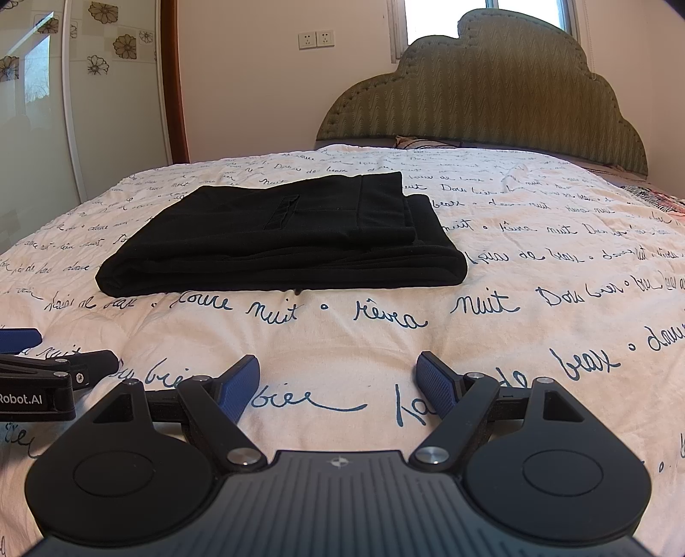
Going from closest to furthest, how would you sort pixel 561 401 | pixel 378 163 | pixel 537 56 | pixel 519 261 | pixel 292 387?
pixel 561 401
pixel 292 387
pixel 519 261
pixel 378 163
pixel 537 56

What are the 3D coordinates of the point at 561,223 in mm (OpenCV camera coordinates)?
(245, -78, 295)

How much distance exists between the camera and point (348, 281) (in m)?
0.211

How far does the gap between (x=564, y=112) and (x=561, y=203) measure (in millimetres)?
1496

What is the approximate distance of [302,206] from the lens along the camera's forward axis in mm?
274

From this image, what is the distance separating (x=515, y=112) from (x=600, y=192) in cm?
120.5

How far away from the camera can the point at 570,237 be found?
26.8 cm

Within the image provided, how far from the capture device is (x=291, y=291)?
0.211m

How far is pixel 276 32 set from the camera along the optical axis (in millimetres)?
1190

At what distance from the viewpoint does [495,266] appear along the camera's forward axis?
222mm

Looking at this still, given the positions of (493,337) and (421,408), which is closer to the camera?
(421,408)

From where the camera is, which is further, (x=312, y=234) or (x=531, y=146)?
(x=531, y=146)

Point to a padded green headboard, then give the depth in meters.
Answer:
(492, 99), 1.230 meters

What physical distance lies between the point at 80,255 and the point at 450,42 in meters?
1.657

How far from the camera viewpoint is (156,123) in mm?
1283

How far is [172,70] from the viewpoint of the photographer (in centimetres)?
125.3

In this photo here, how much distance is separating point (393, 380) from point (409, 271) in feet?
0.293

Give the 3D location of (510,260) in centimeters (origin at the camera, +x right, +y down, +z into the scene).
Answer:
(13.2, -2.6, 23.0)
